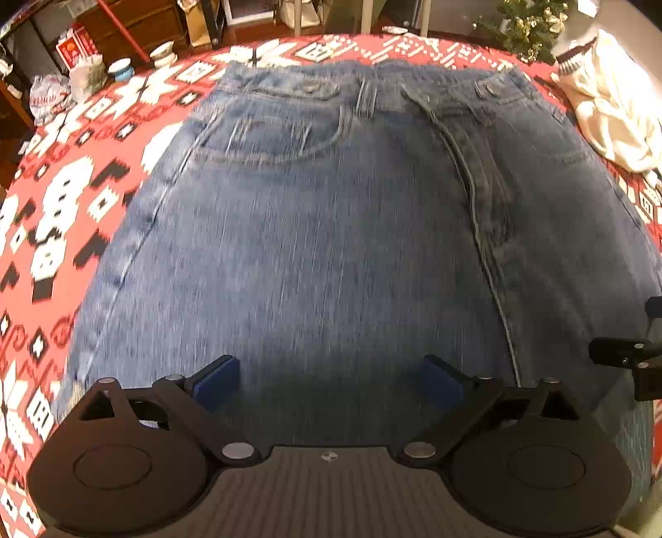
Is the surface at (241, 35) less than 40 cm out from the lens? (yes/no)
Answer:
No
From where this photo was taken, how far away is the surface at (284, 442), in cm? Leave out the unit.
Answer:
13.2
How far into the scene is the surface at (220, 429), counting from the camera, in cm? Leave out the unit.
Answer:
6.7
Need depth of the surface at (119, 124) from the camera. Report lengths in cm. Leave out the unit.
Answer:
21.4
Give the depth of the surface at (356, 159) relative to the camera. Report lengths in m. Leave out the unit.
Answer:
0.178
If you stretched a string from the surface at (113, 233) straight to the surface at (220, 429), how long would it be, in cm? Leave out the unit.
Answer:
18.3
